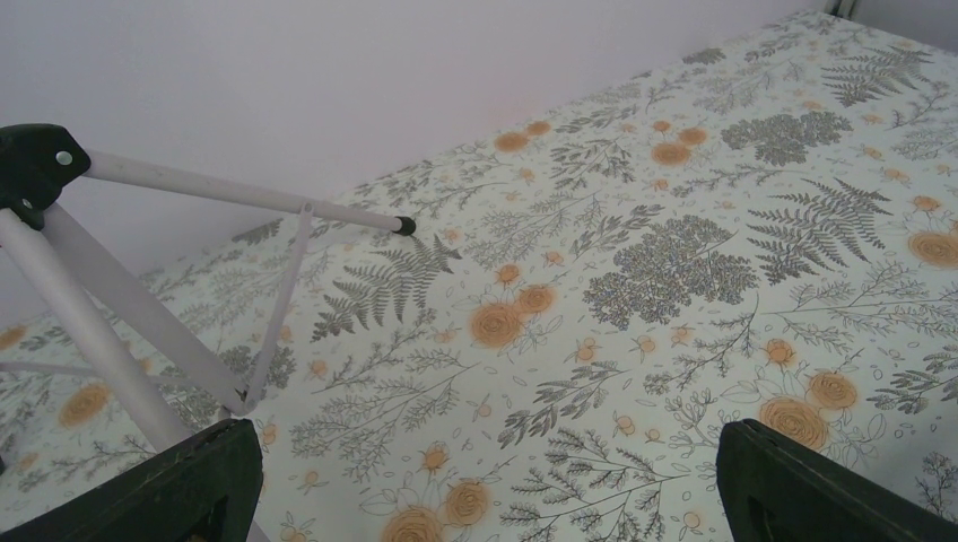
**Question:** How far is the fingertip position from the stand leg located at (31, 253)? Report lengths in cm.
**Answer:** Around 20.2cm.

